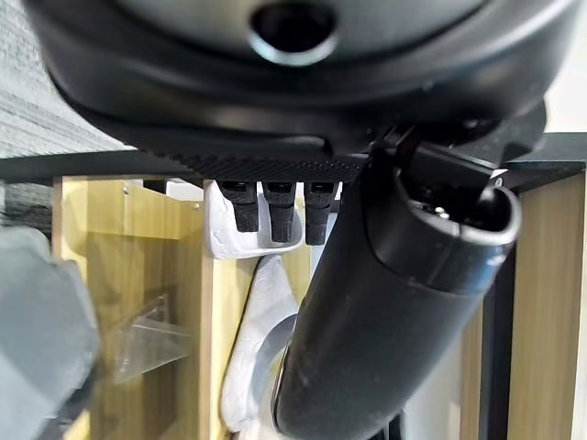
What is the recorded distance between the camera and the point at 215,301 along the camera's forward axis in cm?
28.9

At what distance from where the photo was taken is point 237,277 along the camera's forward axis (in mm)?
342

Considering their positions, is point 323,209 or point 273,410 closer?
point 273,410

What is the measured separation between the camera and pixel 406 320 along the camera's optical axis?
0.06 m

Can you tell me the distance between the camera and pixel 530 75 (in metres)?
0.04

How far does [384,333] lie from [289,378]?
0.142 feet

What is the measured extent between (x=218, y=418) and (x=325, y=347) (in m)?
0.30

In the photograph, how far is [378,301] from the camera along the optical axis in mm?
63

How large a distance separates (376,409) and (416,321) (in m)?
0.04

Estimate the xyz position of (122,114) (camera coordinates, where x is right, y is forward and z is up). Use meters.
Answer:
(-0.032, 0.048, 0.020)

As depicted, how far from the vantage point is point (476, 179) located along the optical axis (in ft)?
0.18

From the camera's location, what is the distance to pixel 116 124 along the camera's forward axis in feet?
0.17

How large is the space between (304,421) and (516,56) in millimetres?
105

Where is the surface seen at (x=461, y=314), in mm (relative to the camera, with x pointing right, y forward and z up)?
(34, 62, -19)

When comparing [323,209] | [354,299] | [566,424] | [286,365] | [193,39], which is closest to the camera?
[193,39]

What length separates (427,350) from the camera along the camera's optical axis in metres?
0.07

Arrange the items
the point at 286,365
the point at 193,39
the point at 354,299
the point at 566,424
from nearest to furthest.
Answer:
1. the point at 193,39
2. the point at 354,299
3. the point at 286,365
4. the point at 566,424

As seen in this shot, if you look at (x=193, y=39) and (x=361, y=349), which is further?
(x=361, y=349)

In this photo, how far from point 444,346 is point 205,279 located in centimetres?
25.5

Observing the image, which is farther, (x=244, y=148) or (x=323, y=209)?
(x=323, y=209)

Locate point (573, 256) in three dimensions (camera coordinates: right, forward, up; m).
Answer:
(0.235, 0.246, -0.023)

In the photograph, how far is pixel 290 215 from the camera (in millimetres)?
179

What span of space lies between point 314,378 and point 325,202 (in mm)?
83
